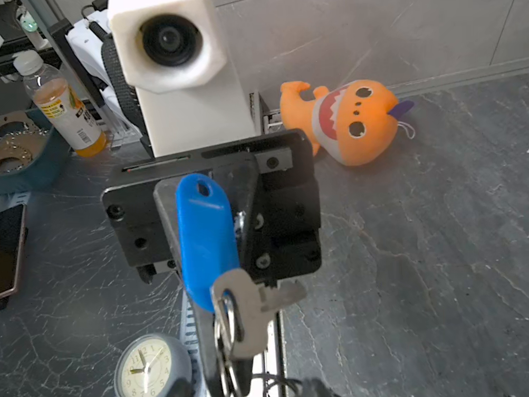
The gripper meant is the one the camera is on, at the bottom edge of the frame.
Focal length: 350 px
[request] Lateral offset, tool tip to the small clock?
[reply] 10.2 cm left
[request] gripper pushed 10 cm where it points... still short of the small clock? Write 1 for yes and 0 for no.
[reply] 1
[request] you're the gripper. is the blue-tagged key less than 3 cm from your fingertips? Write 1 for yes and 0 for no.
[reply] 0
